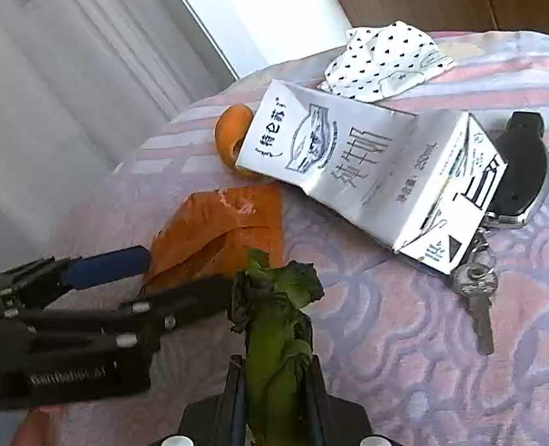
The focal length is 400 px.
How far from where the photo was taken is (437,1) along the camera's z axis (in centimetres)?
45.8

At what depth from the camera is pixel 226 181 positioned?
0.912 feet

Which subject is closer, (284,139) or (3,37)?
(284,139)

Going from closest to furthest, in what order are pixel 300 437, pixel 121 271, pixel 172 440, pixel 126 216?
pixel 172 440, pixel 300 437, pixel 121 271, pixel 126 216

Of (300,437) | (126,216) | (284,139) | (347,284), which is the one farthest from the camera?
(126,216)

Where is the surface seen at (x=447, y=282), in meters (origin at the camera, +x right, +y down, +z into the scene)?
(0.067, 0.022, 0.144)

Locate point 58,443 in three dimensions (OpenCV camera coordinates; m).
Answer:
(-0.129, 0.126, 0.187)

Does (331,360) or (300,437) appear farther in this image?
(331,360)

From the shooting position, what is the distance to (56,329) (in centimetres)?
12.3

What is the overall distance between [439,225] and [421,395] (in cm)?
5.8

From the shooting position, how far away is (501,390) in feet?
0.346

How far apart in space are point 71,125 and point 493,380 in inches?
43.97

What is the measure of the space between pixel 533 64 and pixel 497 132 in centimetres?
7.0

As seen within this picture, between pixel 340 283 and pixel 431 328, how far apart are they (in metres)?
0.047

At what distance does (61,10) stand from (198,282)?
3.312 ft

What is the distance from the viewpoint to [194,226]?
0.228 metres

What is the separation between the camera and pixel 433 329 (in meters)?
0.134

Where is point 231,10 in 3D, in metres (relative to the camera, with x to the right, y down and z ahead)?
(-0.077, -0.388, 0.657)

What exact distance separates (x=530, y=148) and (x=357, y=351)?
0.388ft

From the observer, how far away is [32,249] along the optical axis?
42.80 inches

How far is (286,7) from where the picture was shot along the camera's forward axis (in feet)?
2.243

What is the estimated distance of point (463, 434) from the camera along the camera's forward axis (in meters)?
0.102

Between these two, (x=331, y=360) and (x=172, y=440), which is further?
(x=331, y=360)
